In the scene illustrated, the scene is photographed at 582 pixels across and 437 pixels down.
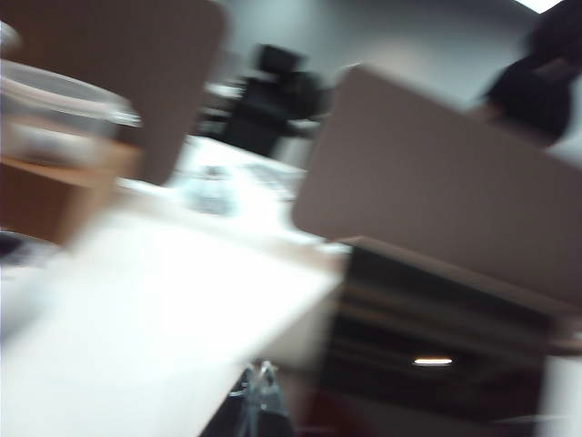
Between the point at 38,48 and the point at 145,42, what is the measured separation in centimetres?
14.7

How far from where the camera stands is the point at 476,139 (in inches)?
29.09

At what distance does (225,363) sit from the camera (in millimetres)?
403

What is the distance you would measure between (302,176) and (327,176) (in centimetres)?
4.7

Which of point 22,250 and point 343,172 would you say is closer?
point 22,250

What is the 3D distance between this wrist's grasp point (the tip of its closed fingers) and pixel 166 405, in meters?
0.261

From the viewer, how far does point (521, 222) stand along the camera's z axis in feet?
2.683

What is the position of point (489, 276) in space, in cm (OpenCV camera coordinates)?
(40.5, 11.8, 86.9)

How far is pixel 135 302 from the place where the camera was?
0.437 metres

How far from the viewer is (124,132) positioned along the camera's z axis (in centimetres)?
65.0

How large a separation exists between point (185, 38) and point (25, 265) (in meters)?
0.414

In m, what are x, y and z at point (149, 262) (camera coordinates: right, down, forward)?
(-0.187, 0.053, 0.521)

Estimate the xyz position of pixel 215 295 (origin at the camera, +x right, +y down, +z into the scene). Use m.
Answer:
(-0.101, 0.092, 0.507)

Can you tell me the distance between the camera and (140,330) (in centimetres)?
40.0

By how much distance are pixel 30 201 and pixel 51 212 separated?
0.073 ft

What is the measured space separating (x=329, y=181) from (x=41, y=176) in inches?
18.13

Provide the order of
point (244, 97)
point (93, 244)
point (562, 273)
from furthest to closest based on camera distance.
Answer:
point (244, 97), point (562, 273), point (93, 244)

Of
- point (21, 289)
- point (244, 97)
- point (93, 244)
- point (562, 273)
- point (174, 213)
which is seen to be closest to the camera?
point (21, 289)

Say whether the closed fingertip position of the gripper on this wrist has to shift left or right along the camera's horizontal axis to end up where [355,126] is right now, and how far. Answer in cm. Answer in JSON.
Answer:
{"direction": "right", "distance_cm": 11.1}

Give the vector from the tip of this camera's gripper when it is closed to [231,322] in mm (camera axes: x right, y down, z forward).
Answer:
(-64, 72, 354)

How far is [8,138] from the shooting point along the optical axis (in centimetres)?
43.1

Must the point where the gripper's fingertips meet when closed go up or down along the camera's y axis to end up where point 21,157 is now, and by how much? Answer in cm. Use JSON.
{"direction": "up", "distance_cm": 11.1}

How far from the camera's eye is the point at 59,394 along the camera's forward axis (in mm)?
305

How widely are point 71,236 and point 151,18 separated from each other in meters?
0.338

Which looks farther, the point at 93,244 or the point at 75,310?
the point at 93,244

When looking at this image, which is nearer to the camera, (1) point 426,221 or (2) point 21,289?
(2) point 21,289

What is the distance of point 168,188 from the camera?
78.2cm
